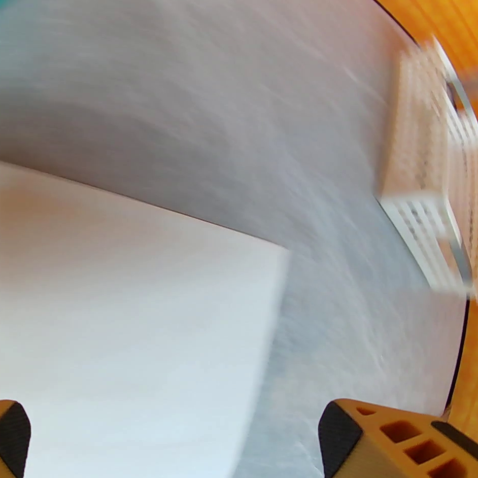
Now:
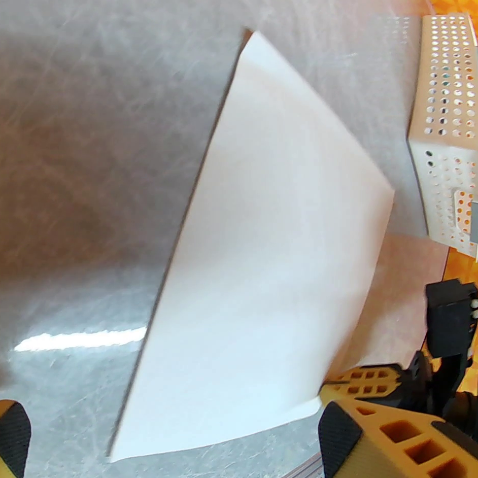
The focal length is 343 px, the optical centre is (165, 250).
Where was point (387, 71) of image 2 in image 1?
[340, 133]
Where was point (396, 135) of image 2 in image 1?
[358, 194]
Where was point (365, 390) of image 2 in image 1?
hidden
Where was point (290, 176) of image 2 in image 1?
[214, 261]
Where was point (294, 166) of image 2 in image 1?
[217, 252]
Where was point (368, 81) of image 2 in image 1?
[310, 152]
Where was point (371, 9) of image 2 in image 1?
[315, 75]
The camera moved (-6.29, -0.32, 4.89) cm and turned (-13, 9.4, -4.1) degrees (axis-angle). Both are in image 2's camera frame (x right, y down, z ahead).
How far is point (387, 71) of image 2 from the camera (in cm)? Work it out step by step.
Match in image 1: (340, 133)
Lens distortion: too large to triangulate
Depth by eye: about 20.2 cm
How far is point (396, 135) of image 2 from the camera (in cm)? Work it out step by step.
Match in image 1: (358, 194)
Lens distortion: too large to triangulate
Depth by eye: about 22.5 cm
